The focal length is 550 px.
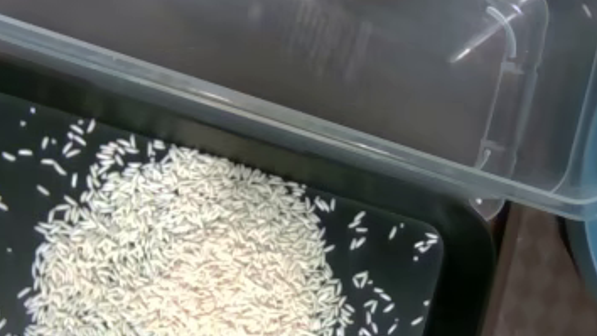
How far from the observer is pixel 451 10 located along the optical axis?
0.975 ft

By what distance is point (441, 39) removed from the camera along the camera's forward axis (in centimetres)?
29.5

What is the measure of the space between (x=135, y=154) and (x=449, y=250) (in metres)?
0.166

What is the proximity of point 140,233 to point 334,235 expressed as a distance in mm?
94

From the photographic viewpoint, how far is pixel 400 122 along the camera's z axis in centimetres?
28.8

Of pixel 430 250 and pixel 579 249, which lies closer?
pixel 579 249

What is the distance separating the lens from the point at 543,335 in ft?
0.947

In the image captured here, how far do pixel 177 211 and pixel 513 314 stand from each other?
18.7 cm

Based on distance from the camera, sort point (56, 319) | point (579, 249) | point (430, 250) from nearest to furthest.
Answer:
point (579, 249)
point (56, 319)
point (430, 250)

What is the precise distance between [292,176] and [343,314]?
0.075 metres

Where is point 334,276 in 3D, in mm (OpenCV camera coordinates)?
(19, 55, 278)

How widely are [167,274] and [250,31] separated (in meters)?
0.128

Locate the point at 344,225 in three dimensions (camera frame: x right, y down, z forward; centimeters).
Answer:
(2.5, 3.0, 28.2)

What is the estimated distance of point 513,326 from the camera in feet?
0.942

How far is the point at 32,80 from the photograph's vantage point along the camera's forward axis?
10.57 inches

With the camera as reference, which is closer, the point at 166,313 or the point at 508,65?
the point at 166,313

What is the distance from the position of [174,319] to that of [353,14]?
179 mm

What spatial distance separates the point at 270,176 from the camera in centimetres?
28.0

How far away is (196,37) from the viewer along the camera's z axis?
28.4 cm

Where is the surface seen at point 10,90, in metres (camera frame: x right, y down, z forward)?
(-0.132, -0.036, 0.270)

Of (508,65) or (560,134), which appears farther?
(508,65)

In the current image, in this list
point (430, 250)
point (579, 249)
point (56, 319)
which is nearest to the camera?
point (579, 249)

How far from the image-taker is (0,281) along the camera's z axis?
0.860 ft
